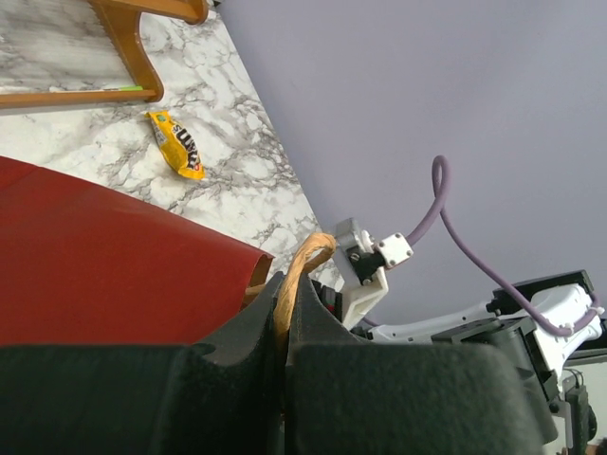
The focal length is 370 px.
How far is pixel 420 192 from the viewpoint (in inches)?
32.31

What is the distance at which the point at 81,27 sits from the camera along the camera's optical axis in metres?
0.53

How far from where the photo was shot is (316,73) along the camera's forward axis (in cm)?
84.2

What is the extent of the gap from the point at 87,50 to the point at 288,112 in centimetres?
46.1

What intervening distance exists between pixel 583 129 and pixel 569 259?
251mm

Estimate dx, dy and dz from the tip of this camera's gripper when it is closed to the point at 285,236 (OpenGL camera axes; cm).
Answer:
(-3.6, 1.0, -62.2)

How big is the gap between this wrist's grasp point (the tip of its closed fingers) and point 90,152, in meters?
0.44

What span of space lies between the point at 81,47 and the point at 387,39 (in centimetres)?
55.8

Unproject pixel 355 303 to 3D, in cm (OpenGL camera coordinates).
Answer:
(3.3, -4.9, -25.5)

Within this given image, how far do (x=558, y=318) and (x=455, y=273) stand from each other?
494mm

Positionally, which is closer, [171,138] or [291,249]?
[171,138]

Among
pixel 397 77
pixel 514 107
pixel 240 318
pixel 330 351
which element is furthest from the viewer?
pixel 397 77

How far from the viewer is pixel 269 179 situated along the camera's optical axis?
0.79 m

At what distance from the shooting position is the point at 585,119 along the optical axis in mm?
659

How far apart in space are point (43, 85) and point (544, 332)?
2.008ft

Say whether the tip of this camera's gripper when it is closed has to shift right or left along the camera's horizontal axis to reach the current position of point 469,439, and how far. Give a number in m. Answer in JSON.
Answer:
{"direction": "right", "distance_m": 0.019}

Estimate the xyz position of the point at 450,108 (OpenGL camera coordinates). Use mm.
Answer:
(291, 250, -746)

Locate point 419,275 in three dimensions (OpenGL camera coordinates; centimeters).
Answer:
(26.6, -10.1, -87.7)

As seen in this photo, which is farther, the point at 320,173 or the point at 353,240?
the point at 320,173

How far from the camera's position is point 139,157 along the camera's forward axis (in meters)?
0.54

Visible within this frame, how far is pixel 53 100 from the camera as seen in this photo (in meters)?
0.43

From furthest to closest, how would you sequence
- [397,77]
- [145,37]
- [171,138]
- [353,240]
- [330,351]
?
[397,77] → [145,37] → [171,138] → [353,240] → [330,351]

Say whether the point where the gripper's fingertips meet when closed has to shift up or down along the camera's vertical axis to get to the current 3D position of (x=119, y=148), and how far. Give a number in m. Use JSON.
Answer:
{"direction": "up", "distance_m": 0.135}

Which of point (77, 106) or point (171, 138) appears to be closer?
point (77, 106)

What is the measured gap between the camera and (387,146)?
822 millimetres

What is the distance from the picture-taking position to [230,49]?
84.1 centimetres

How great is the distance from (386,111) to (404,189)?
0.17m
